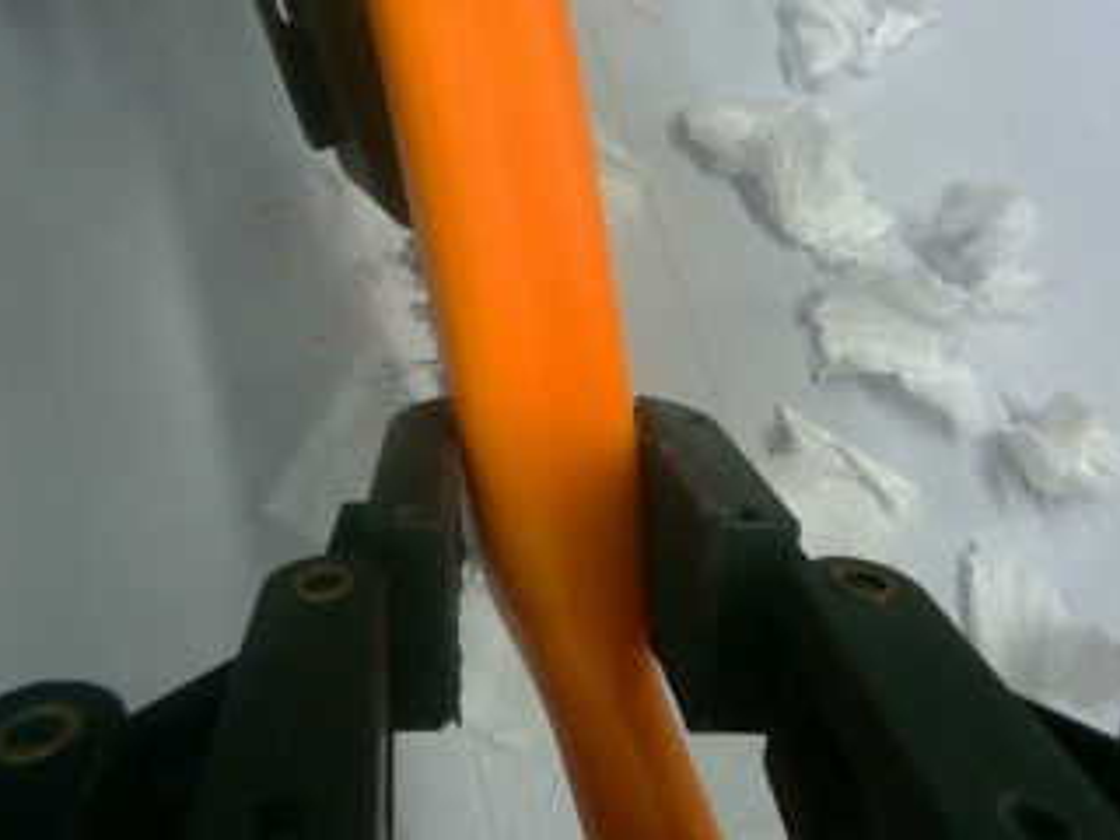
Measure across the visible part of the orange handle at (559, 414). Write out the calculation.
Actual size ~ 2.1 cm
Edges: (458, 435), (627, 401)
Size in the image = sqrt((627 - 458)**2 + (435 - 401)**2) = 172 px
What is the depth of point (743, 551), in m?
0.073
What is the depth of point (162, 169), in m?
0.214
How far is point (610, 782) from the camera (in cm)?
9.3
